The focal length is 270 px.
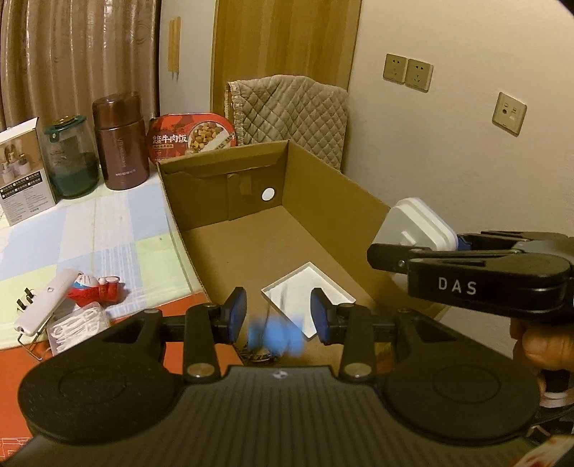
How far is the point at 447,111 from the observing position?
0.59m

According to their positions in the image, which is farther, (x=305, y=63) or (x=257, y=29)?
(x=305, y=63)

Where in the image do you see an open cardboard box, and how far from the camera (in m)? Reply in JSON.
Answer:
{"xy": [323, 169], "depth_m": 0.367}

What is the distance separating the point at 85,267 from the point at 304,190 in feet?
1.20

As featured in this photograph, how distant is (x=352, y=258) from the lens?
0.36 meters

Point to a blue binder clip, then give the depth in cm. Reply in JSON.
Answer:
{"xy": [276, 335], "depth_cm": 29.2}

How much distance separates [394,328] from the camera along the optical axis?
0.294 feet

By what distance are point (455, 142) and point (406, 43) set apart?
1.100ft

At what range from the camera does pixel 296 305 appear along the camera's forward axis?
325 millimetres

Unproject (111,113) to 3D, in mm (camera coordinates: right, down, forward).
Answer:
(-324, -220, 408)

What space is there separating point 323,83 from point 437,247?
2.575ft

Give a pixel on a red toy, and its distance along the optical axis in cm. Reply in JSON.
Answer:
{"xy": [90, 288], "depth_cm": 26.0}

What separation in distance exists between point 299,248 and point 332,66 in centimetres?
67.9

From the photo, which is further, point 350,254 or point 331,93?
point 331,93

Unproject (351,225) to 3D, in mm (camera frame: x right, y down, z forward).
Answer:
(94, -3, 349)

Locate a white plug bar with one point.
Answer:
[47, 305]

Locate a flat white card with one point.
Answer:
(308, 297)

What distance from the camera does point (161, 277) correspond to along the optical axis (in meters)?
0.34

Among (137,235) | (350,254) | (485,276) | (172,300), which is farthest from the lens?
(137,235)

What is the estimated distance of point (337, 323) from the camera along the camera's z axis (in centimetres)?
9.8

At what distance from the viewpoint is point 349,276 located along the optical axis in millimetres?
377

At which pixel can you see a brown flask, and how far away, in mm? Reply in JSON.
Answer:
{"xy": [122, 139], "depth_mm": 445}

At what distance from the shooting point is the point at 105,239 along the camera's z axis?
37.8 cm
